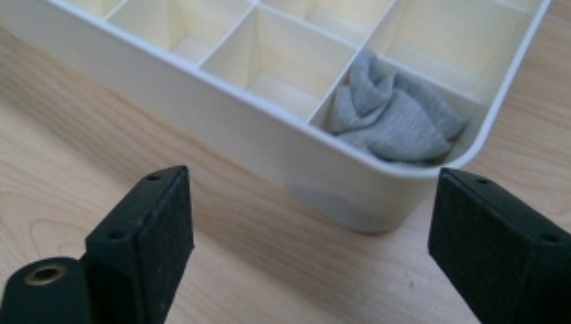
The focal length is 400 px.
Okay, the spot at pixel (277,164) versus the spot at pixel (63,271): which one's closer to the camera?
Going with the spot at pixel (63,271).

How far is the spot at pixel (524,291) from the spot at pixel (489,253)?
roughly 1.0 cm

What distance is there between the spot at pixel (540,260) and the spot at pixel (63,271)?
Best guess: 8.0 cm.

